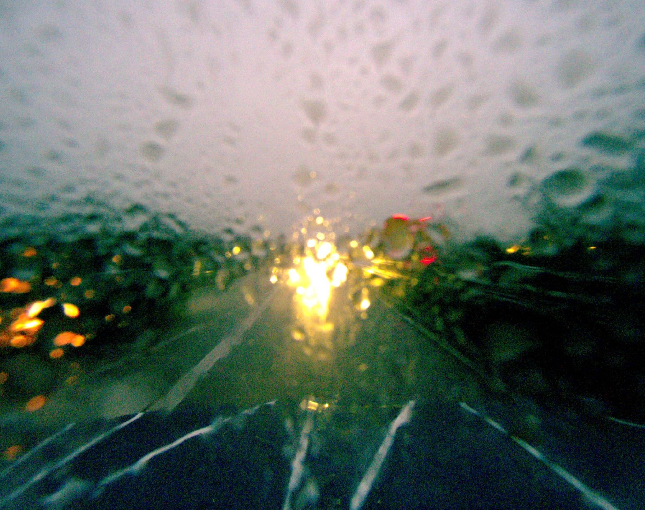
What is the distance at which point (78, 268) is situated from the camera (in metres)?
13.2

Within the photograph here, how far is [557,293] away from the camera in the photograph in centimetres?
375

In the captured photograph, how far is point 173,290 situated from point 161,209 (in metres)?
18.7

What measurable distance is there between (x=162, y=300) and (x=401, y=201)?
1618 cm

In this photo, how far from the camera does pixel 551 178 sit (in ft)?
138

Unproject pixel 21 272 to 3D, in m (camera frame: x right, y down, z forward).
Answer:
(-11.57, 0.68, 10.83)

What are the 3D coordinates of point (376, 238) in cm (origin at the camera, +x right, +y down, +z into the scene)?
(519, -163, 2821)

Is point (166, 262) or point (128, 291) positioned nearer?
point (128, 291)

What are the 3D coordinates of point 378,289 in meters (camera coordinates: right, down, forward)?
(2.23, 1.38, 11.65)

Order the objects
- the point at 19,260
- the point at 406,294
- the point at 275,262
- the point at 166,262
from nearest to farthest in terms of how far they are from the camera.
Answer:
1. the point at 406,294
2. the point at 19,260
3. the point at 166,262
4. the point at 275,262

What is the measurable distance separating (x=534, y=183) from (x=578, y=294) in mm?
55076

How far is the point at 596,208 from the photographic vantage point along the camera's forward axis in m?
49.8

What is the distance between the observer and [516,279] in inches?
187

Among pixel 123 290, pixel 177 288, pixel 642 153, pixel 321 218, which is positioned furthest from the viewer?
pixel 642 153

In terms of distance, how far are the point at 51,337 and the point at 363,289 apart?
1015cm

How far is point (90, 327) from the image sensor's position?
5586 mm

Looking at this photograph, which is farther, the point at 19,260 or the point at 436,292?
the point at 19,260

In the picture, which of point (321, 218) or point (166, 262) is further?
point (166, 262)

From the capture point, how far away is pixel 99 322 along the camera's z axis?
19.0 feet

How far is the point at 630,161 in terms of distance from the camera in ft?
83.9

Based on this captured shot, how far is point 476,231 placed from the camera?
3409 centimetres

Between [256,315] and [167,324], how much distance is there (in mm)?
2268

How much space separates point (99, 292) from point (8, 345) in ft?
8.48
